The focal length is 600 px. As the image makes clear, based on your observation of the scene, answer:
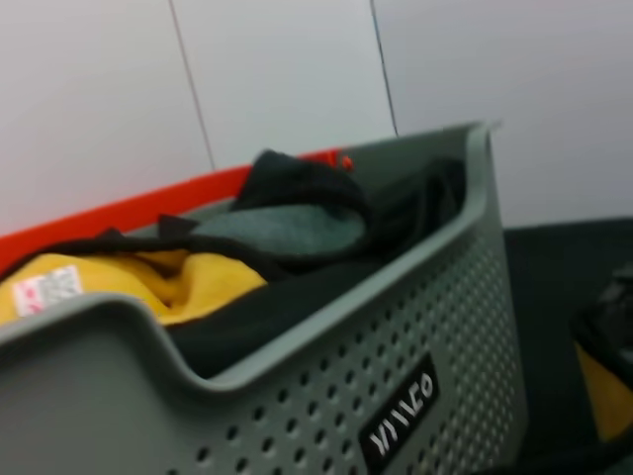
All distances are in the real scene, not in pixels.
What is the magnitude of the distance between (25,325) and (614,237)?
2.237 feet

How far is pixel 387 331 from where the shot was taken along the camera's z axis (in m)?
0.221

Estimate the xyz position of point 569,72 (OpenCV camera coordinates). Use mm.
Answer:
(304, -197, 713)

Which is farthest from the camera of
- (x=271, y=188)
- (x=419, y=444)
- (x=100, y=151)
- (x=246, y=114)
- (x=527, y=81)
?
(x=527, y=81)

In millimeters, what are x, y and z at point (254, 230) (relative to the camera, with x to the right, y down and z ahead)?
(-26, -5, 287)

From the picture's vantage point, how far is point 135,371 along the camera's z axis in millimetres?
141

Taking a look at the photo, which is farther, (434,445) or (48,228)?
(48,228)

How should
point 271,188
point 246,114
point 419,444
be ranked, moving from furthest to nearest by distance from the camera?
1. point 246,114
2. point 271,188
3. point 419,444

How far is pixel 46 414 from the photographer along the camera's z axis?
0.409 feet

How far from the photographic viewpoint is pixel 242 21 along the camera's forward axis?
1.872ft

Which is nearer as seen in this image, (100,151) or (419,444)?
(419,444)

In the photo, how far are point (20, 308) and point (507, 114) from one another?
2.208ft

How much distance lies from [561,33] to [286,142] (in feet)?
1.165

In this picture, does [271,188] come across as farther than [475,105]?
No

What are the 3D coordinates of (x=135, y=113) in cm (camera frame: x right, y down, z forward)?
(-13.4, -9.7, 46.3)

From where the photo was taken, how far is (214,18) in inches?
21.21

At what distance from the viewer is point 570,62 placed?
2.329 ft

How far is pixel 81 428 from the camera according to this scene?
130 mm

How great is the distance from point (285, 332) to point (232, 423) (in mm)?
32

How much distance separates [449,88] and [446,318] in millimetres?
574

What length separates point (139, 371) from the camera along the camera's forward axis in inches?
5.57

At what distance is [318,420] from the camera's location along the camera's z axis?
0.621ft

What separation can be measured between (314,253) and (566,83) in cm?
56.7
